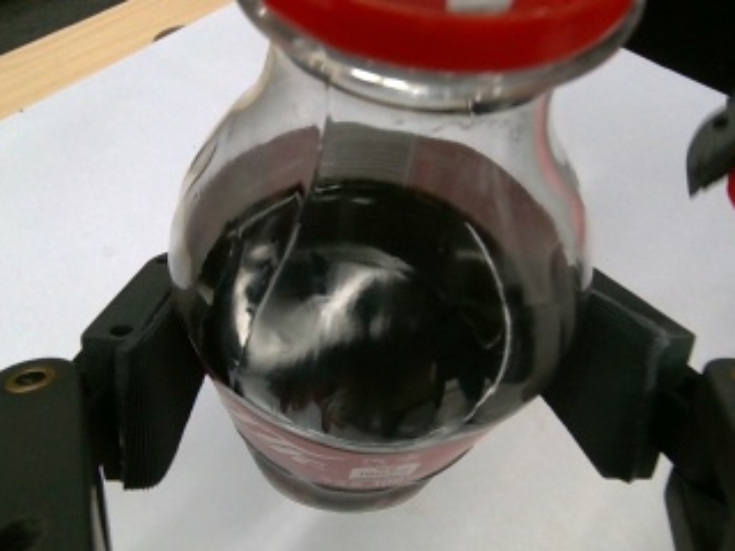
Estimate, in the real 3D scene, the distance from the bottle at <368, 320> to the spot at pixel <554, 421>.
Answer:
21.9 centimetres or so.
distance from camera to the bottle at <368, 320>?
Answer:
About 6.8 centimetres.
Compute the depth of the spot at pixel <155, 448> in camera coordinates.
Answer:
I'd estimate 7.8 centimetres.
